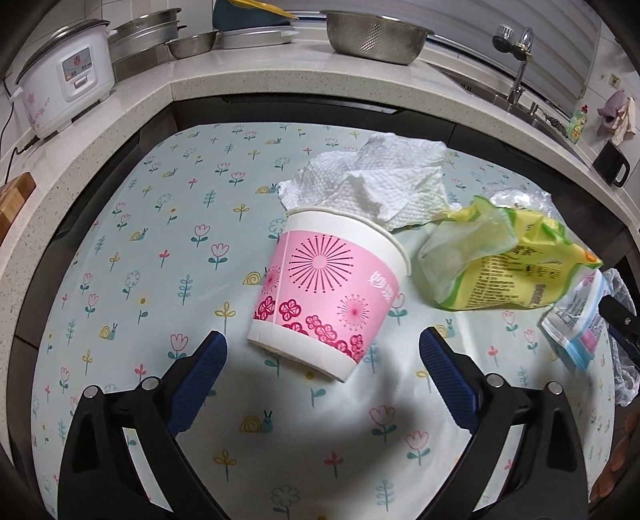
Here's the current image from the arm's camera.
Would you say point (519, 214) or point (122, 202) is farther from the camera? point (122, 202)
Would you say point (171, 89) or the pink paper cup at (328, 296) is farther from the camera? point (171, 89)
Would you say point (212, 307) or point (417, 224) is farther from the camera? point (417, 224)
Depth to point (388, 398), please. In m, please. Round it. 0.13
I need to know: is point (493, 284) over 0.2 m from the camera? Reply YES or NO. NO
